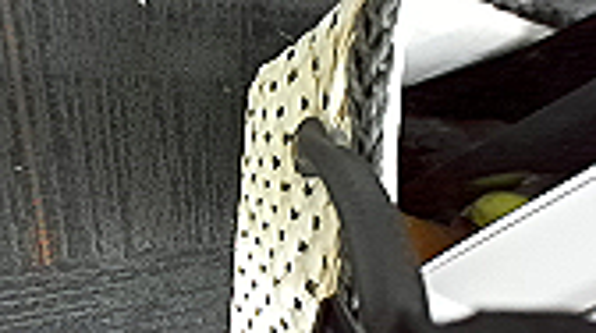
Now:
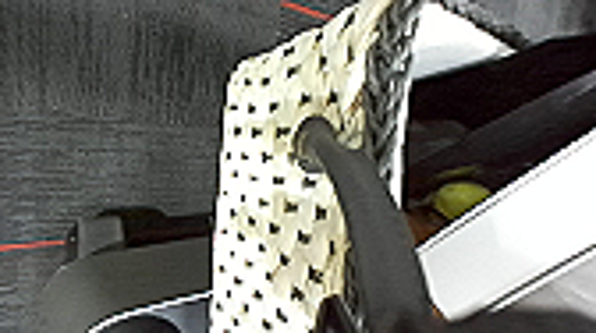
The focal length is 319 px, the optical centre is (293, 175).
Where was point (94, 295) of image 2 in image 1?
out of view
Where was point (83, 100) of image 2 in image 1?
[180, 226]
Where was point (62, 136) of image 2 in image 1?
[157, 281]
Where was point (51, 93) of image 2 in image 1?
[138, 227]
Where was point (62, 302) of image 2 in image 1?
out of view
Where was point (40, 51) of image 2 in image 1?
[118, 170]
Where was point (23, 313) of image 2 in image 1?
out of view
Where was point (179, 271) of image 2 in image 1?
out of view
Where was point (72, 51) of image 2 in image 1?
[160, 159]
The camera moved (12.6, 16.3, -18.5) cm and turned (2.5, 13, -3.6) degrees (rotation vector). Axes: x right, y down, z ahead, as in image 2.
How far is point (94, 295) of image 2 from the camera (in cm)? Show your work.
In image 1: out of view, so can't triangulate
Depth: about 30.2 cm
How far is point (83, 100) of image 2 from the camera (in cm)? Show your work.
In image 1: (180, 226)
Lens distortion: small
Without the rotation = (180, 226) rotated by (-2.5, -13, 3.6) degrees = (84, 237)
Parallax in y = 237 - 100 = 137 px
Pixels from centre = 237 - 175 = 62 px
Depth = (focal length * move down - pixels from centre * move ahead) / parallax = (319 * 16.3 - 62 * (-18.5)) / 137 = (5199.7 - (-1147)) / 137 = 6346.7 / 137 = 46.3 cm
